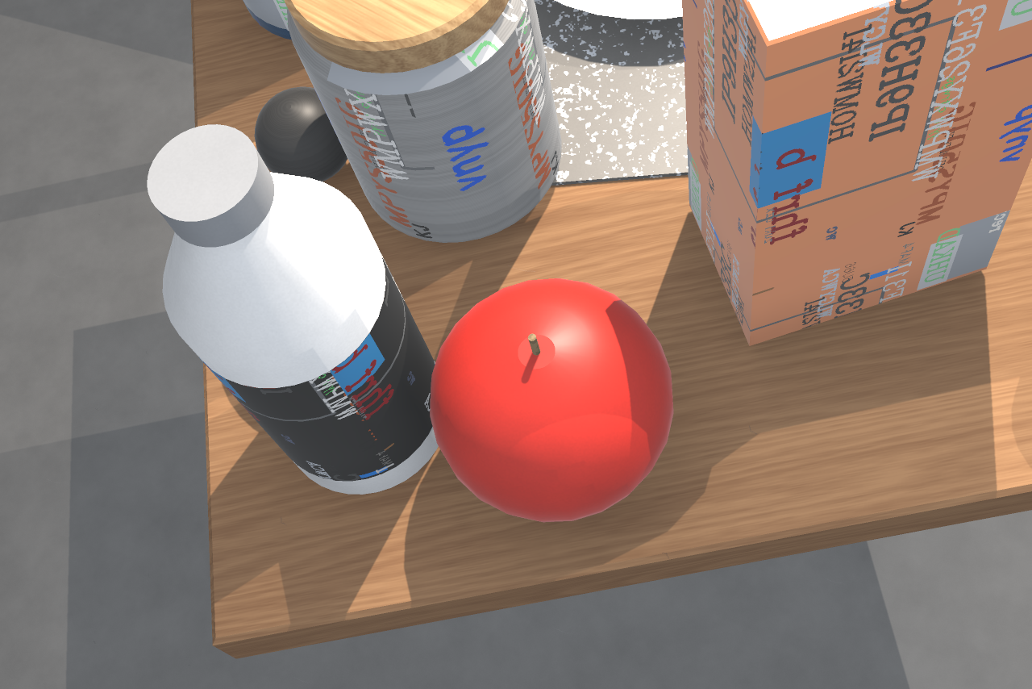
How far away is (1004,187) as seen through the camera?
393 mm

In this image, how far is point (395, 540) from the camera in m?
0.436

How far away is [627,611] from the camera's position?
3.677 feet

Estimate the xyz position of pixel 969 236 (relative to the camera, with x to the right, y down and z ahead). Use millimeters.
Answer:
(157, -37, 417)

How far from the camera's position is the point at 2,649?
119.6 centimetres

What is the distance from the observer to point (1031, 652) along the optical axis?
3.457 feet

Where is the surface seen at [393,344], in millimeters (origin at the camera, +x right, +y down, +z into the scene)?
(-39, 0, 380)

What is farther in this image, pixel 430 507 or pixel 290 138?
pixel 290 138

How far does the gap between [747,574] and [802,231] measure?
0.790 metres

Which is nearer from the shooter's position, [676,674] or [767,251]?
[767,251]

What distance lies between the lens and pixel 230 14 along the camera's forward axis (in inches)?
22.01

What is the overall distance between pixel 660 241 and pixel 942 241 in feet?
0.353

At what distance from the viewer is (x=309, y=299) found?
0.337 metres

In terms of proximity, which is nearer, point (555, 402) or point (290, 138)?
point (555, 402)

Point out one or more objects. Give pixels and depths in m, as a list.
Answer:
- bottle (293, 311): 0.336 m

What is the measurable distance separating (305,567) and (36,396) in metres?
0.989

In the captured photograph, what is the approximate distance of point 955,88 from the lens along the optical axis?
0.333 m

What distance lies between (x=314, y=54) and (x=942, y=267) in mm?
233
